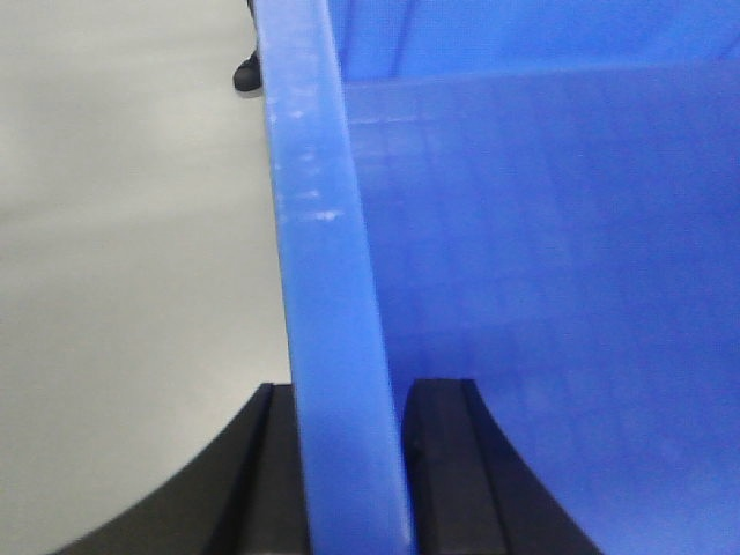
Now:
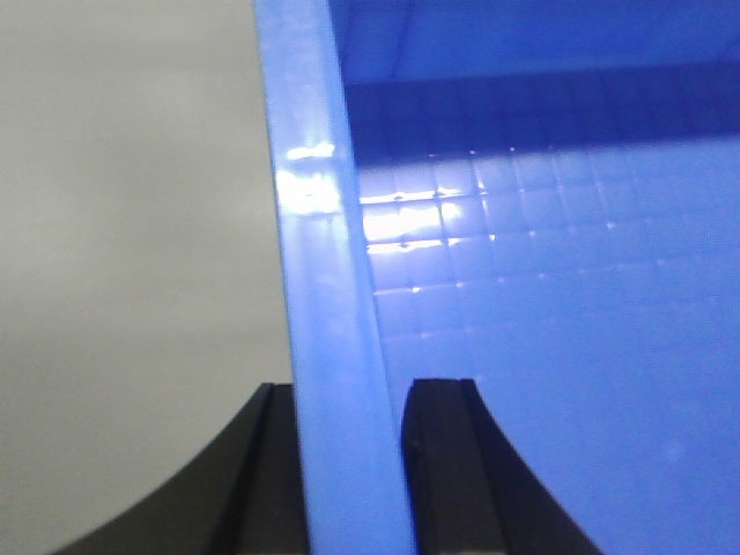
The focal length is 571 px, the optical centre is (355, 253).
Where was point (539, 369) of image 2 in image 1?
[538, 370]
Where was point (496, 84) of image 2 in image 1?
[495, 85]
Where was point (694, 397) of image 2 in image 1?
[692, 397]
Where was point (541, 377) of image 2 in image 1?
[540, 378]
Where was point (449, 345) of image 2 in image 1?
[448, 345]
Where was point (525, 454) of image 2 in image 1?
[524, 455]
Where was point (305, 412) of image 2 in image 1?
[307, 414]
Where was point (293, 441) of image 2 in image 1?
on the gripper
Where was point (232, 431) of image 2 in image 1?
on the gripper
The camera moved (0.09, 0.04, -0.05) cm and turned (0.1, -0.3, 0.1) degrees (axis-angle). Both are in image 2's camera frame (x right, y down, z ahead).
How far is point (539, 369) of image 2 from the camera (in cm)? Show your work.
In image 1: (538, 370)
Lens distortion: small
Without the rotation = (538, 370) rotated by (-0.1, 0.3, -0.1) degrees = (542, 371)
Parallax in x = 542 - 539 = 3 px, too small to triangulate
Depth by eye ~ 25.9 cm
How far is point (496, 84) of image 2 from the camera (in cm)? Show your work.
In image 1: (495, 85)
Lens distortion: small
Without the rotation = (495, 85) rotated by (-0.1, 0.3, -0.1) degrees = (498, 86)
Parallax in x = 498 - 496 = 2 px, too small to triangulate
Depth by eye ~ 30.6 cm
